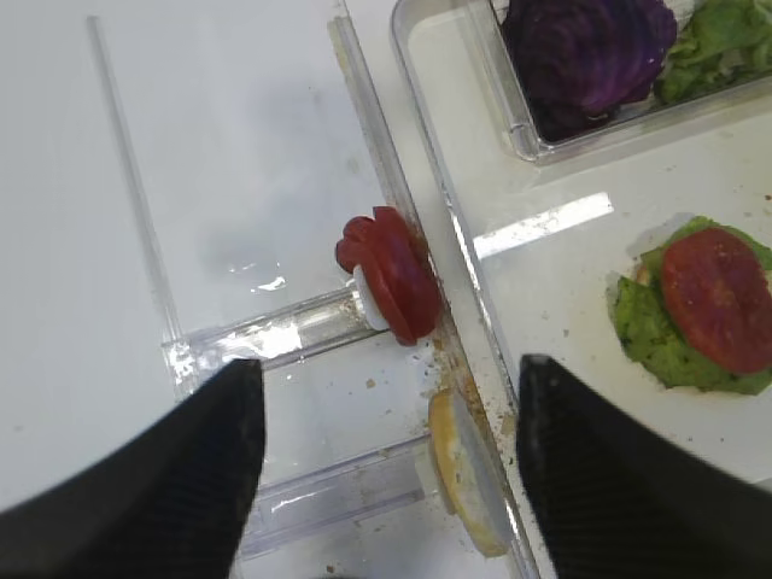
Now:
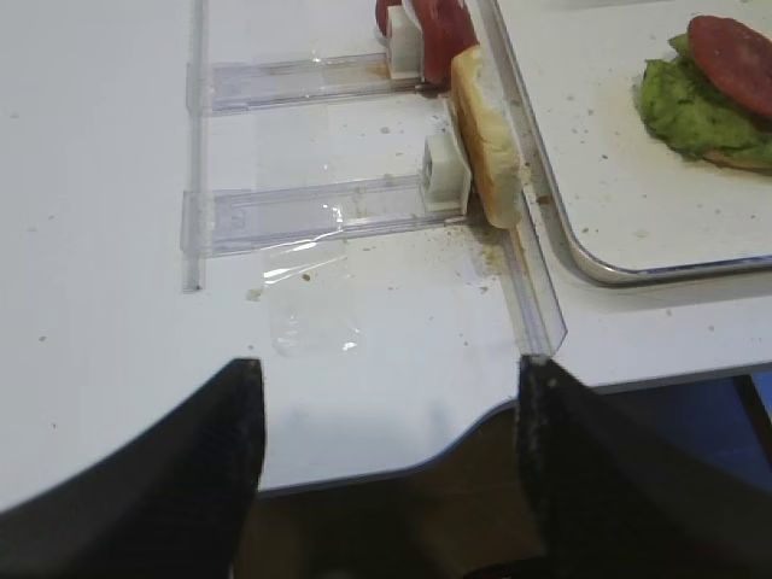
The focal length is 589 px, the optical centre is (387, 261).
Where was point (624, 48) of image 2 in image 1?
[596, 237]
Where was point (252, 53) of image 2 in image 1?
[221, 306]
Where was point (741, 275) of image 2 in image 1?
hidden
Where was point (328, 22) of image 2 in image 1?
[288, 246]
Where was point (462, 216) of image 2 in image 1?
hidden
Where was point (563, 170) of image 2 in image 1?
hidden
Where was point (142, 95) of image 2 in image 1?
[129, 382]
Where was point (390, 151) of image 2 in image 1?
[379, 410]
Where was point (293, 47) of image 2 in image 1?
[260, 289]
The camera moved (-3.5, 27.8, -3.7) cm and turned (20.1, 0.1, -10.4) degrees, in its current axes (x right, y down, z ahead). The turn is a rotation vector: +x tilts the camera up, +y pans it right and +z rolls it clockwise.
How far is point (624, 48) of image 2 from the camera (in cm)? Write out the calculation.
Same point in image 1: (596, 237)
Lens distortion: small
Corrected for the turn = (596, 237) rotated by (-20.1, -0.1, 10.4) degrees = (589, 490)
Parallax in y = 490 − 48 = 442 px
Pixels from centre = 490 − 261 = 229 px
Depth = (focal length × move down − pixels from centre × move ahead) ÷ parallax = (589 × 27.8 − 229 × (-3.7)) ÷ 442 = (16374.2 − (-847.3)) ÷ 442 = 17221.5 ÷ 442 = 39.0 cm
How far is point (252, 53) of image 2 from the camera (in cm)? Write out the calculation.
Same point in image 1: (221, 306)
Lens distortion: small
Corrected for the turn = (221, 306) rotated by (-20.1, -0.1, 10.4) degrees = (180, 493)
Parallax in y = 493 − 53 = 440 px
Pixels from centre = 493 − 261 = 232 px
Depth = (focal length × move down − pixels from centre × move ahead) ÷ parallax = (589 × 27.8 − 232 × (-3.7)) ÷ 440 = (16374.2 − (-858.4)) ÷ 440 = 17232.6 ÷ 440 = 39.2 cm
